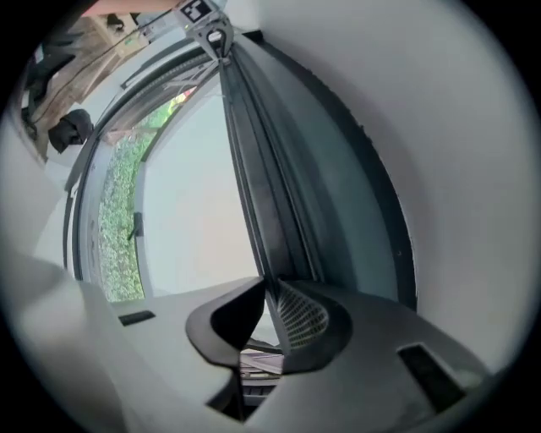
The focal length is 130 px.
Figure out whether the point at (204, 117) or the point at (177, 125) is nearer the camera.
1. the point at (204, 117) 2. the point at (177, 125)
1
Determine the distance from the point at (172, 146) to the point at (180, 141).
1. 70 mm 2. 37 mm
1
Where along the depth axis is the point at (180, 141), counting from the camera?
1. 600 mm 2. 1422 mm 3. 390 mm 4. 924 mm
3
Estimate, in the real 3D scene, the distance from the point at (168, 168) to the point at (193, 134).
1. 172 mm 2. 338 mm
1
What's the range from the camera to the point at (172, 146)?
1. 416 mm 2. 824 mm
1
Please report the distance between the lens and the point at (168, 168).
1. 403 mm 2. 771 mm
1
